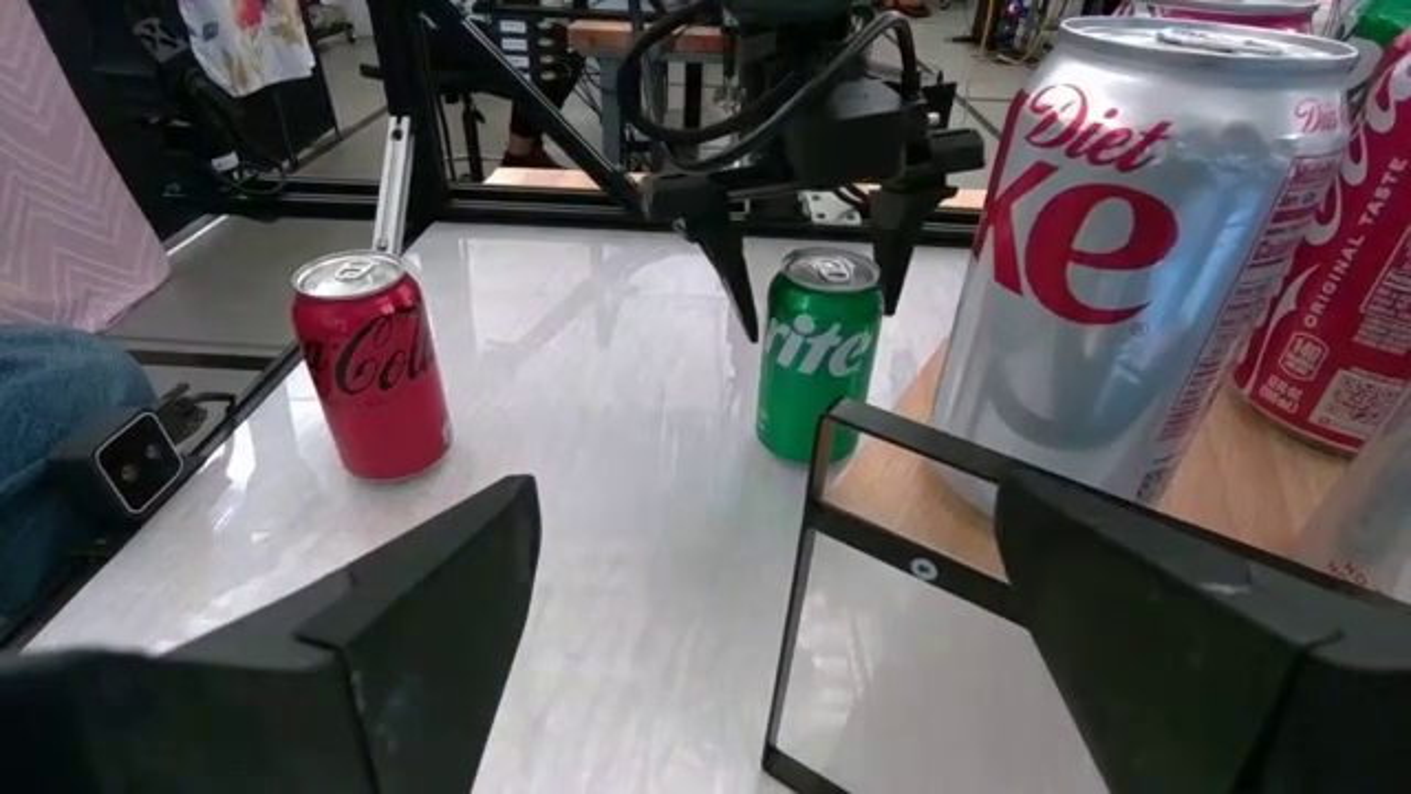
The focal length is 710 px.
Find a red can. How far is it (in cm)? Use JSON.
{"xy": [360, 305], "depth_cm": 36.4}
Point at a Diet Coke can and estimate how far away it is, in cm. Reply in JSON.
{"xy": [1173, 142], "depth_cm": 13.3}
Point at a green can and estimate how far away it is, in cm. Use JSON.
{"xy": [825, 290], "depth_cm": 37.8}
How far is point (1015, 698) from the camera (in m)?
0.215
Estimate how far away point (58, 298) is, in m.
2.440
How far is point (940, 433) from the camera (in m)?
0.182
